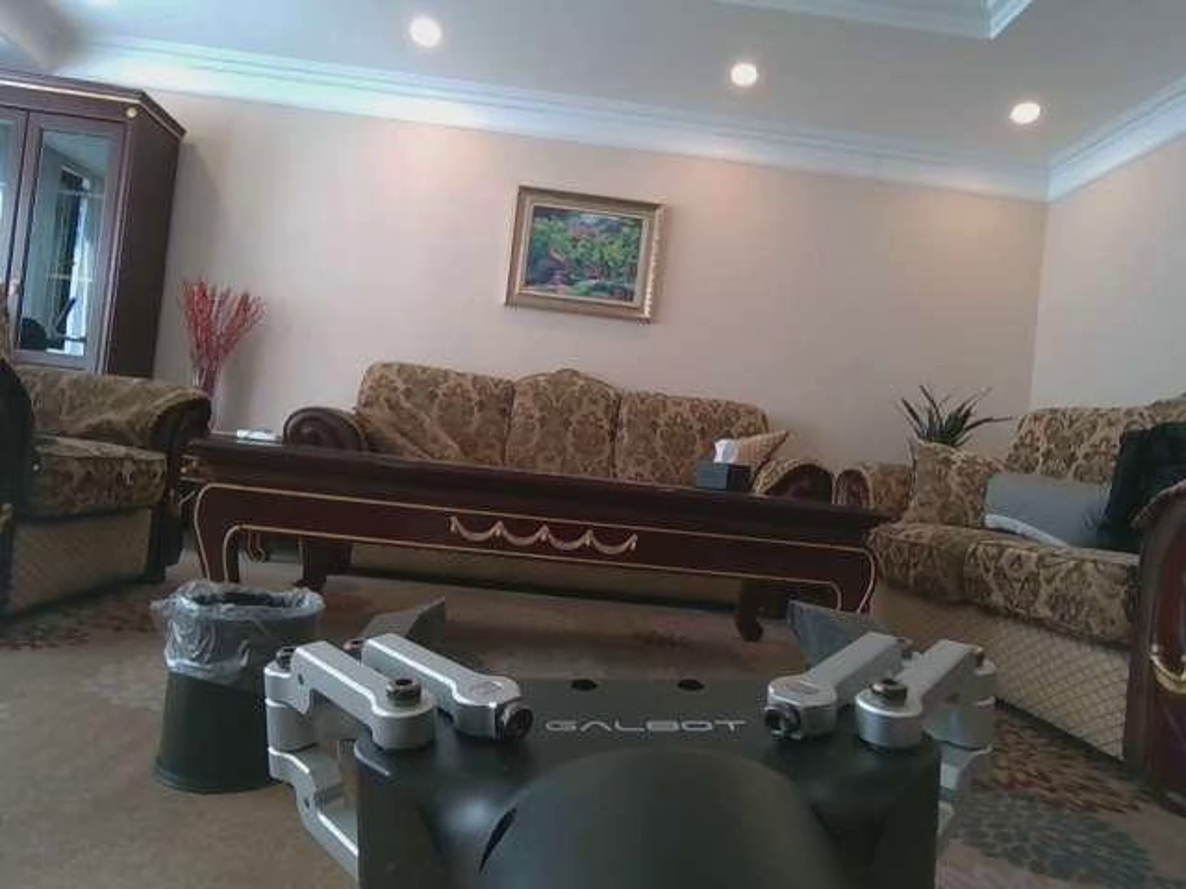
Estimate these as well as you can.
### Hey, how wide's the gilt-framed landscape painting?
0.79 metres

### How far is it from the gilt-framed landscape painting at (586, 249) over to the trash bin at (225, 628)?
3.23 metres

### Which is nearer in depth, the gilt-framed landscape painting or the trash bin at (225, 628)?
the trash bin

